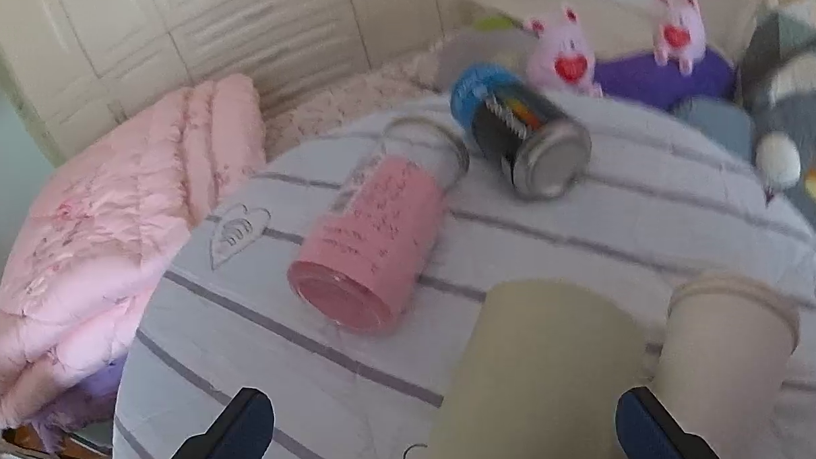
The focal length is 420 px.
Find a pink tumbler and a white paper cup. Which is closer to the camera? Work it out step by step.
Pink tumbler: pixel (358, 264), depth: about 20.6 cm
White paper cup: pixel (733, 331), depth: about 14.2 cm
Depths: 14.2 < 20.6
Closer to the camera: white paper cup
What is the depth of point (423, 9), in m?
1.694
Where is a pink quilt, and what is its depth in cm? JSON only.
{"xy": [112, 219], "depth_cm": 71.8}
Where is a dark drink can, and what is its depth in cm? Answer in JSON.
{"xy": [542, 149], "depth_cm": 25.4}
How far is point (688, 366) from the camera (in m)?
0.149
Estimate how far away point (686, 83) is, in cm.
65.1
